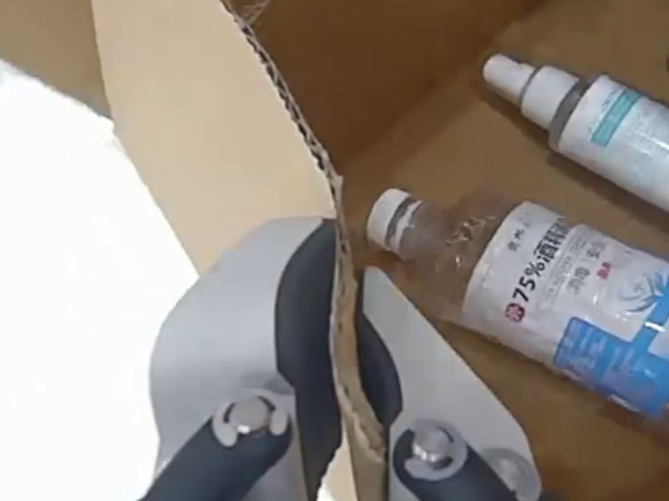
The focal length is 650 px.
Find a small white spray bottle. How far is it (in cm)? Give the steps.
Pixel: (653, 145)
Opposite edges: (601, 178), (647, 96)
Span in the image = sqrt((647 - 601)^2 + (178 - 96)^2) = 94 px
Physical span ≈ 3.7 cm
Depth = focal length * physical span / span in the image = 650 * 3.7 / 94 = 25.6 cm
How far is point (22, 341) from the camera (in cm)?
51.7
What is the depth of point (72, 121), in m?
0.484
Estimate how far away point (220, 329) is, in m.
0.094
